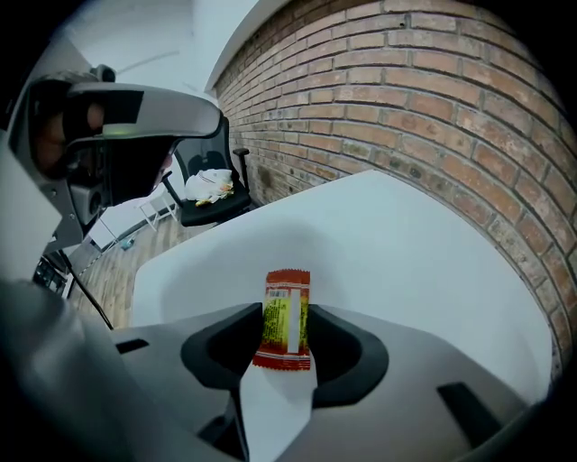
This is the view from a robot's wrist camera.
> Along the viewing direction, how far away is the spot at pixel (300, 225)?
0.185 m, roughly.
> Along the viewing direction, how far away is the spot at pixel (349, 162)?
0.413 m, roughly.
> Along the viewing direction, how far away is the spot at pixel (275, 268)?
0.141 m, roughly.
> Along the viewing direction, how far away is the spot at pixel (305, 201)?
0.225 m, roughly.
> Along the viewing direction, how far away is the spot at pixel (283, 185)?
0.847 m, roughly.
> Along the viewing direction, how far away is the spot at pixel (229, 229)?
0.185 m, roughly.
